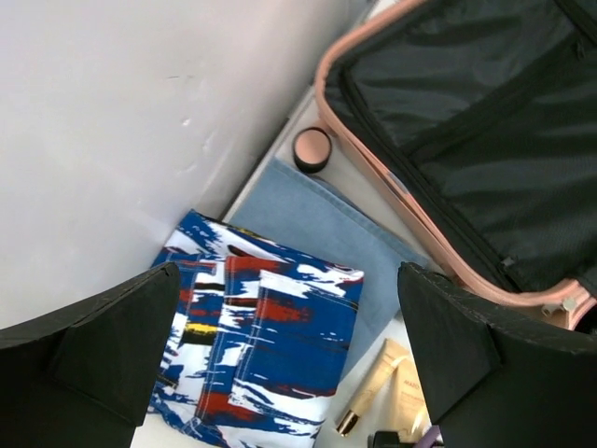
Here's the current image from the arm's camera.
Horizontally, is the denim cloth at pixel 326,225 to the left or right of the gripper in the frame? Answer: right
In the frame, is the patterned blue cloth at pixel 252,345 right or left of the jaws? Answer: left
Down or up in the picture: which way must the denim cloth at pixel 326,225 go to end up at the patterned blue cloth at pixel 252,345? Answer: down
